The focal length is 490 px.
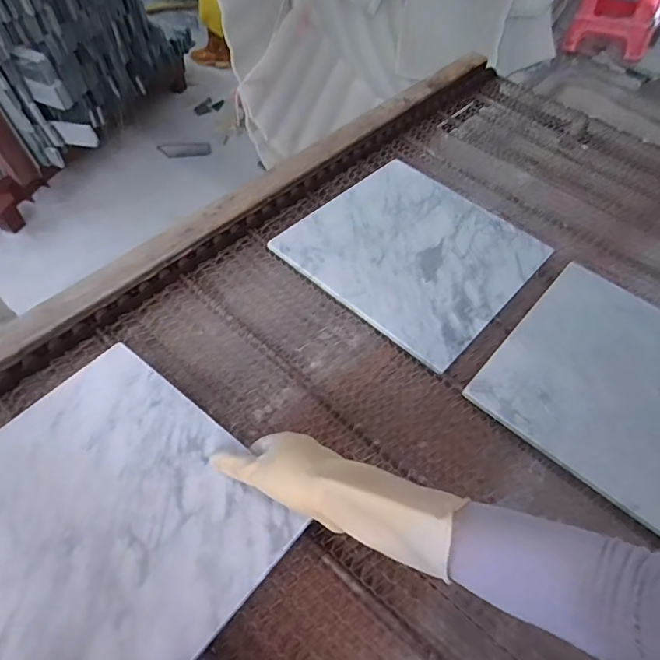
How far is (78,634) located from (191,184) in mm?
1601

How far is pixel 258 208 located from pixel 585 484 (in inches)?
22.18

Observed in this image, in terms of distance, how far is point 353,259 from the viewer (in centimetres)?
68.3

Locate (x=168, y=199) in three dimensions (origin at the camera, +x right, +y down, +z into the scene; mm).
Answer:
(-570, -460, 1738)

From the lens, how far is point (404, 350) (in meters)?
0.62

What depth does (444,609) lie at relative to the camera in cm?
45.5

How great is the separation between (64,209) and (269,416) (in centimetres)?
146.6

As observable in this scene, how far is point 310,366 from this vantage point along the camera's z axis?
0.60m

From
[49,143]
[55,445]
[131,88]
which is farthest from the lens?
[131,88]

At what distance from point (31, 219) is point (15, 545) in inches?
59.33

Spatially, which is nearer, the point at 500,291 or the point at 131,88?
the point at 500,291

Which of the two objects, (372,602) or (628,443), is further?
(628,443)

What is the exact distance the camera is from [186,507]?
450mm

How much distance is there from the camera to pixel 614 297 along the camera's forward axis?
0.70m

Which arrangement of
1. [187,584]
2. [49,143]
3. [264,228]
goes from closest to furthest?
[187,584] < [264,228] < [49,143]

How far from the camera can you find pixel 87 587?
40.8 centimetres

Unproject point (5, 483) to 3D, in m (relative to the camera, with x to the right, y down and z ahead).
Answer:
(-0.307, 0.145, 0.466)

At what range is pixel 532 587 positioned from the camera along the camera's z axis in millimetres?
338

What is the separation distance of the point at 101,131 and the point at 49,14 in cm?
41.9

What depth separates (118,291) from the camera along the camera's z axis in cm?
63.3

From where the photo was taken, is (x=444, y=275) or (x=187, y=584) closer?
(x=187, y=584)

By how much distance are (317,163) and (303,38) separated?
1044mm

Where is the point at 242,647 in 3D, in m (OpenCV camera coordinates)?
(-0.075, 0.273, 0.423)
